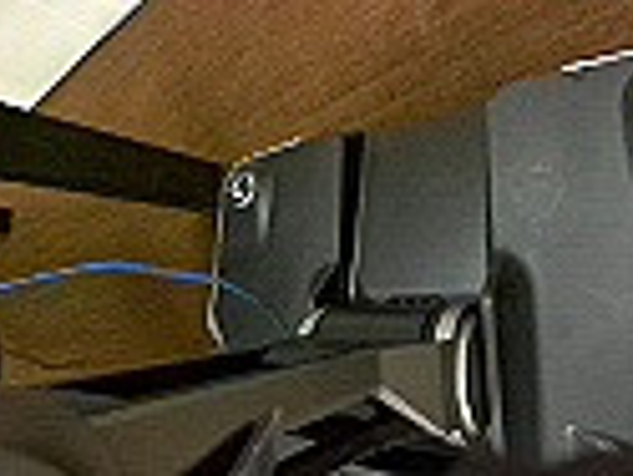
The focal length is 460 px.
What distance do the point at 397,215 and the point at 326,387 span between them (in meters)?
0.34

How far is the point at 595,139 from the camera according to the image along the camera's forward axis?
41.9 centimetres

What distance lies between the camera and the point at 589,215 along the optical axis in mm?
412

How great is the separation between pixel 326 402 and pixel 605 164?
1.125 feet

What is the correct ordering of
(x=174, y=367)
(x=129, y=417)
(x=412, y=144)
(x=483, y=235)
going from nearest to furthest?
(x=129, y=417) < (x=174, y=367) < (x=483, y=235) < (x=412, y=144)

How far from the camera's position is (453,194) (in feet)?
1.76

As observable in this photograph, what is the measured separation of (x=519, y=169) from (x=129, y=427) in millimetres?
420

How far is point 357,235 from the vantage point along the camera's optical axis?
60.0 cm

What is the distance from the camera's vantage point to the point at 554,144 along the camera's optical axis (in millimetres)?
440

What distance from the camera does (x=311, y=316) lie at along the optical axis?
49.3 centimetres

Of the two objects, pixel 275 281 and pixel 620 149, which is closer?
pixel 620 149

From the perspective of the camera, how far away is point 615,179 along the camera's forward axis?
0.41m

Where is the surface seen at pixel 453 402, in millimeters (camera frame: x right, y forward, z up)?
(112, 367, -135)

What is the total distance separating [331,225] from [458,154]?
18.1 centimetres

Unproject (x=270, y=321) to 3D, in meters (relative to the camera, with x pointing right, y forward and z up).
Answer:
(-0.060, 0.628, -0.113)

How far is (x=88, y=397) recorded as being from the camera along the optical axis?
0.642 feet

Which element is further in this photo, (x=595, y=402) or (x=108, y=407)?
(x=595, y=402)

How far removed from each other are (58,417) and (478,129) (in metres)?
0.52

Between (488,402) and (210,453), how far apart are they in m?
0.30

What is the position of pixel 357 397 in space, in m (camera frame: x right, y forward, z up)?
(0.026, 0.293, -0.102)

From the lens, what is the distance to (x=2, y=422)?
133 mm

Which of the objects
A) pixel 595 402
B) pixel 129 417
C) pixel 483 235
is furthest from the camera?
pixel 483 235

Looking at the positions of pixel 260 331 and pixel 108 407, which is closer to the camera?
pixel 108 407
